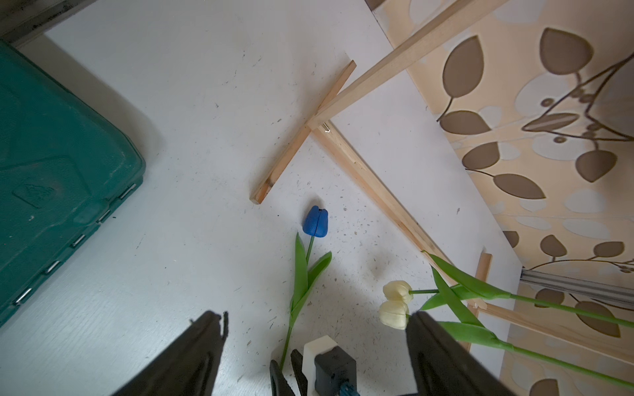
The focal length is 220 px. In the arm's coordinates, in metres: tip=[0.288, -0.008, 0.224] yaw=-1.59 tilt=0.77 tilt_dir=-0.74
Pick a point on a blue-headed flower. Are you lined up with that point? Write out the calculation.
Blue-headed flower: pixel (315, 222)
Going straight down, the gripper lands at: (222, 253)
Offset right in the picture ≈ 0.116 m
Offset up in the picture ≈ 0.035 m
Picture right, in the arm's axes = (cos(yaw), sin(yaw)) = (cos(-1.59), sin(-1.59)) = (-0.019, -1.000)
Picture up, in the arm's axes = (-sin(yaw), cos(yaw)) = (1.000, -0.019)
Move = offset right × picture right + offset up × picture up = 0.116 × (-0.019, -1.000) + 0.035 × (1.000, -0.019) = (0.033, -0.117) m
Target = tip + move = (0.288, -0.008) + (0.033, -0.117) = (0.321, -0.125) m
Distance to move = √(0.033² + (-0.117)²) = 0.122 m
Lined up (within 0.02 m)? 0.122 ≥ 0.02, so no
